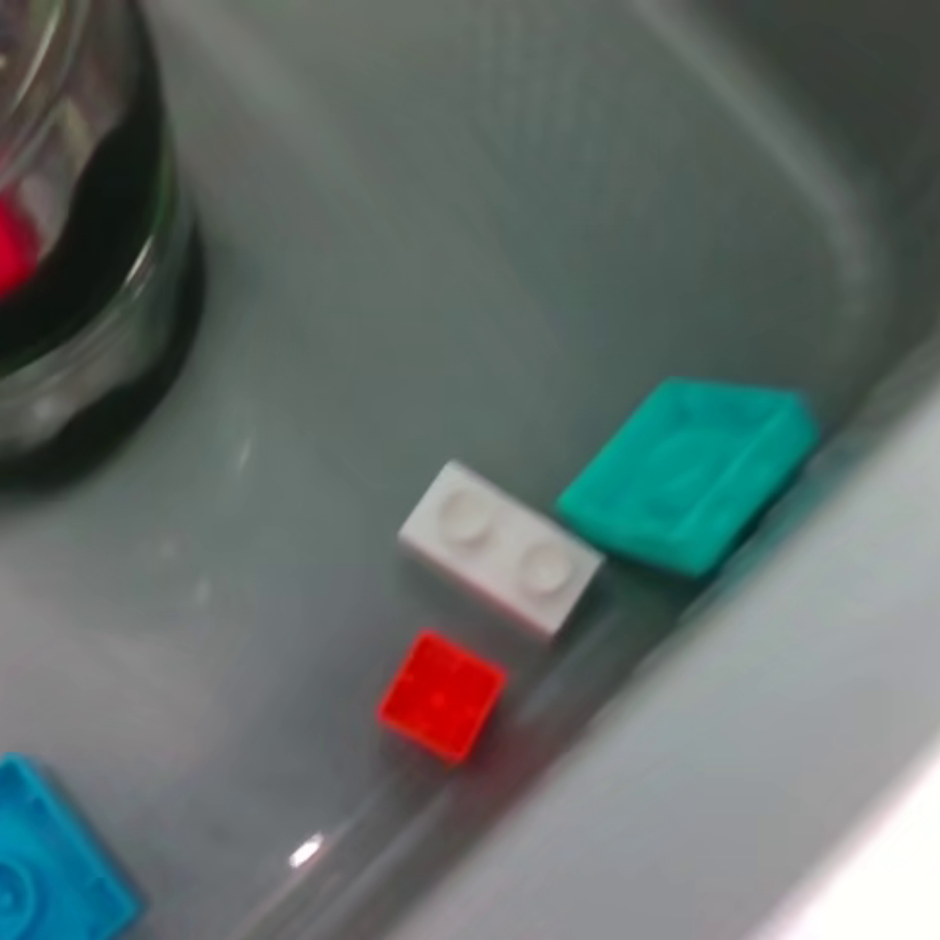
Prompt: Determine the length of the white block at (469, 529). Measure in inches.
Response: 1.2 in.

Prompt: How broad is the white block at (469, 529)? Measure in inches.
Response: 0.7 in.

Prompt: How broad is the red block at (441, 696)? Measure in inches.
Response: 0.6 in.

